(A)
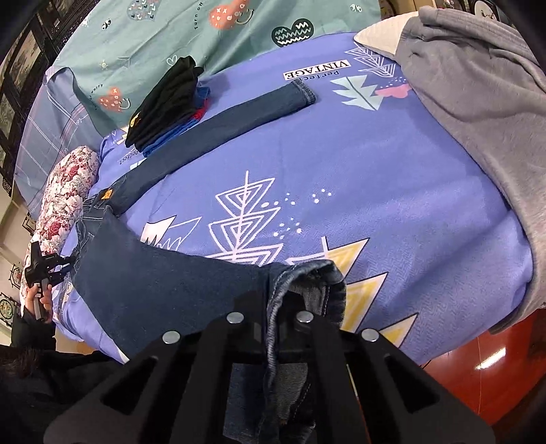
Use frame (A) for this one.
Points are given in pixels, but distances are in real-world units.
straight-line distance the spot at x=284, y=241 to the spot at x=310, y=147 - 14.8 cm
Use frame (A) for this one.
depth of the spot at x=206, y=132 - 40.5 cm
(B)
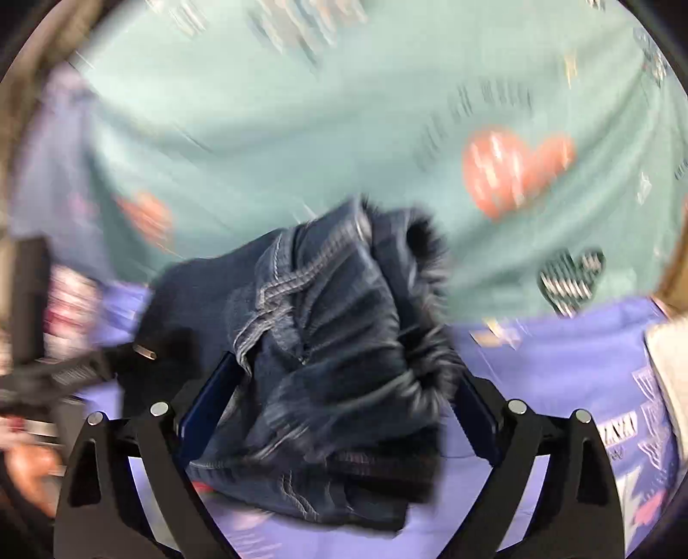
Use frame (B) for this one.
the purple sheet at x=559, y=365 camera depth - 25.5 cm
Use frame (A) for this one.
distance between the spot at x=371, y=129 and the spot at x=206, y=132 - 32.5 cm
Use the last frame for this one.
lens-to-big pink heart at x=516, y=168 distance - 24.3 cm
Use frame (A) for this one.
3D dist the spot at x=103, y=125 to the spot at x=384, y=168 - 108.8 cm
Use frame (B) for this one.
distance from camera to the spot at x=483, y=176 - 26.1 cm
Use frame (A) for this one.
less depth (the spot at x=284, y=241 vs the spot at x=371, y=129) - The spot at x=284, y=241
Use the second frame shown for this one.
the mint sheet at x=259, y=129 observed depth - 28.2 cm
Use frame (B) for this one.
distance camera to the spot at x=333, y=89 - 24.3 cm
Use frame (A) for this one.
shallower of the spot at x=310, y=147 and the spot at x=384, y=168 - The spot at x=384, y=168
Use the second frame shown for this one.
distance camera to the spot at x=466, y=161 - 25.7 cm
